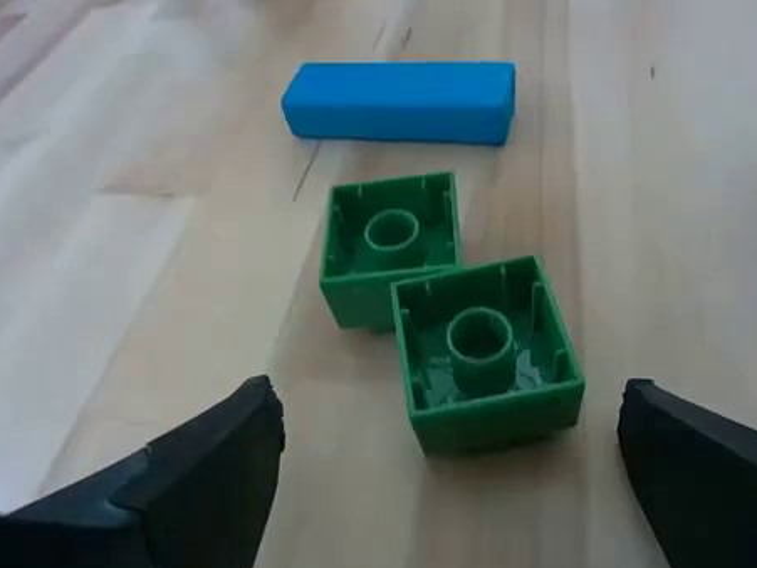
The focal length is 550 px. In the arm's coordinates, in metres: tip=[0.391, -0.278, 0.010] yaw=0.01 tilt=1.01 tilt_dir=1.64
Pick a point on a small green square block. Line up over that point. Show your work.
Small green square block: pixel (494, 383)
Where the gripper would land: (454, 402)
Offset right in the picture ~ 0.008 m
Offset up in the picture ~ 0.001 m
Picture right, in the arm's axes = (cos(yaw), sin(yaw)) = (cos(0.01), sin(0.01)) = (1.000, 0.010)
Picture up, in the arm's axes = (-sin(yaw), cos(yaw)) = (-0.010, 1.000)
Move = offset right * picture right + offset up * picture up = 0.008 * (1.000, 0.010) + 0.001 * (-0.010, 1.000) = (0.008, 0.001) m
Target = tip + move = (0.391, -0.278) + (0.008, 0.001) = (0.399, -0.277) m
Distance to move = sqrt(0.008**2 + 0.001**2) = 0.008 m
Lined up already (within 0.02 m)? 0.008 < 0.02, so yes
